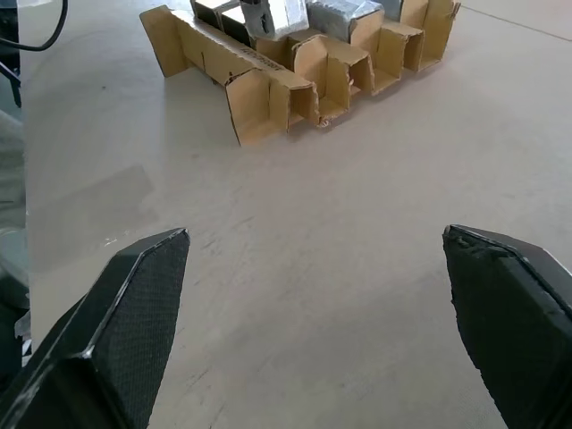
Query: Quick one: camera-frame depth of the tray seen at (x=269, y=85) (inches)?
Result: 8.3 inches
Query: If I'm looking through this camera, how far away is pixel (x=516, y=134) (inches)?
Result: 8.0 inches
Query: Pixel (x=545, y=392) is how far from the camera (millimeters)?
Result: 61 millimeters
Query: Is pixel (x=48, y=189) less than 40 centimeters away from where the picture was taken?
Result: Yep
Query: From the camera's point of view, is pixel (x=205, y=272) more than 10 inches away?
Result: Nope
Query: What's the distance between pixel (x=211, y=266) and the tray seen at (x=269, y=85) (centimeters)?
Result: 11.3 centimeters
